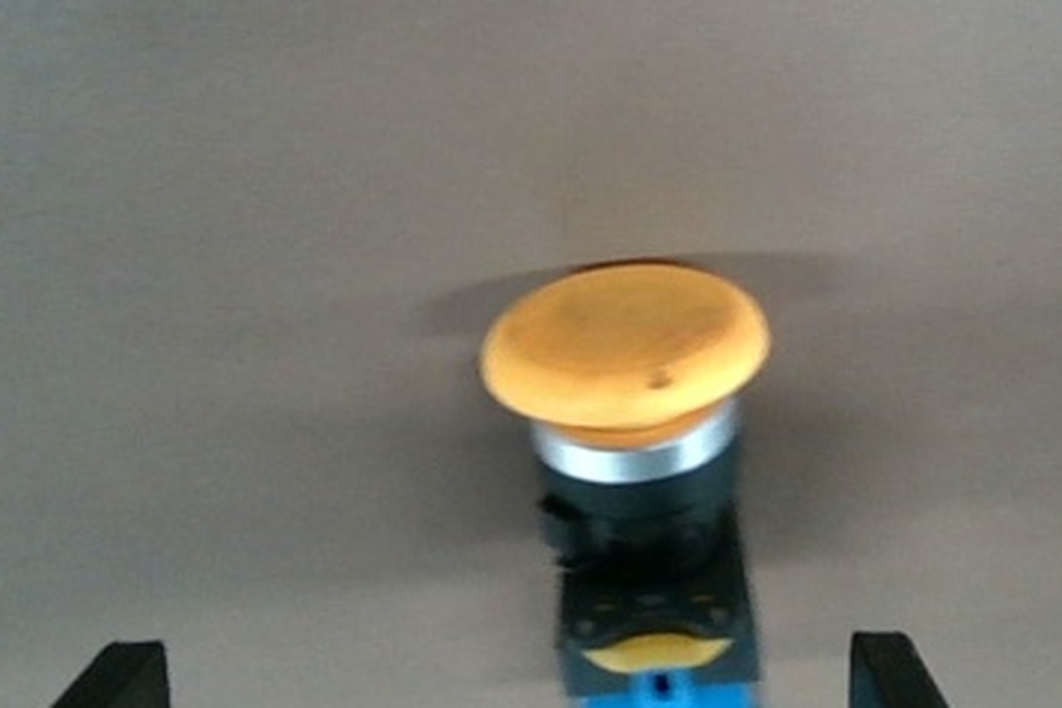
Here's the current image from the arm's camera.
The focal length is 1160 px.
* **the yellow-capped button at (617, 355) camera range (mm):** 156
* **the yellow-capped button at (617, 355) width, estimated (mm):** 39
